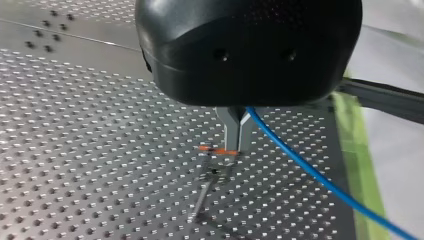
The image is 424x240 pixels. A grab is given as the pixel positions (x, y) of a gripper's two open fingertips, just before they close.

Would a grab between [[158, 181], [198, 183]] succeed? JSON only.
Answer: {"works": false, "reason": "finger_hits_object"}

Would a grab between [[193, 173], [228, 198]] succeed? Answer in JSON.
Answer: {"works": true}

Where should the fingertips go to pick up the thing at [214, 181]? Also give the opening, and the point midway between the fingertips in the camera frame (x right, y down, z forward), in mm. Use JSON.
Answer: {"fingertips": [[207, 162], [213, 208]], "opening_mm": 53, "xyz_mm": [-5, 58, 321]}

